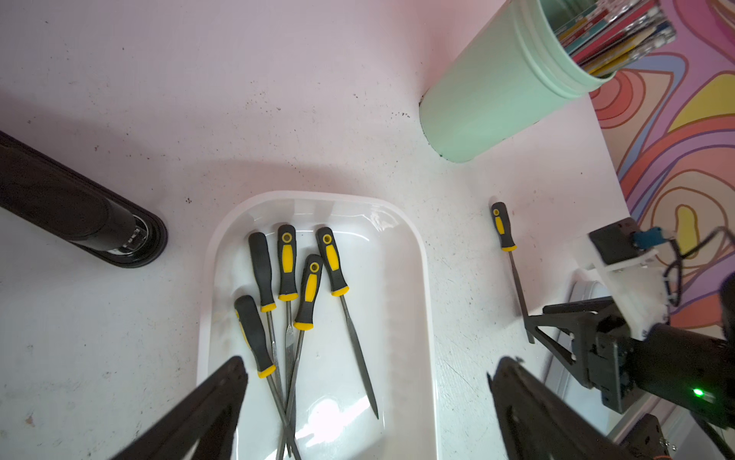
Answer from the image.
How deep is the storage box at column 397, row 303 relative to the fingertips, in the gripper's pointing direction? In centimeters, please. Roughly is fine.
Approx. 13 centimetres
From the jaws, how far left or right is the storage box at column 397, row 303? In centimeters, please. Roughly is fine.
Right by 3 centimetres
